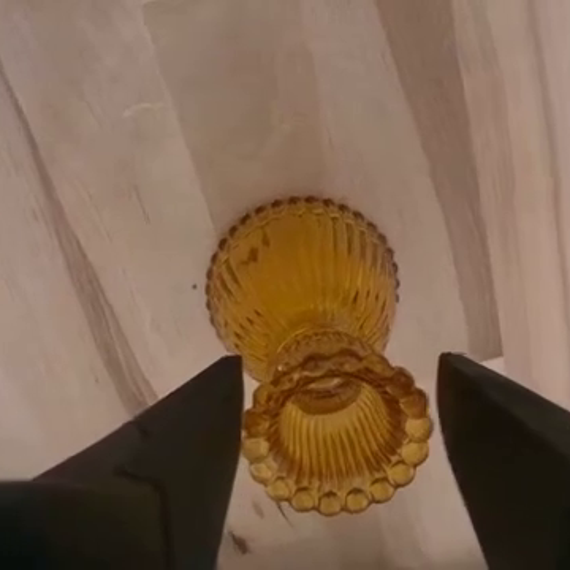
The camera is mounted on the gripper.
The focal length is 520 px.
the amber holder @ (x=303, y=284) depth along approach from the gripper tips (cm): 4.6
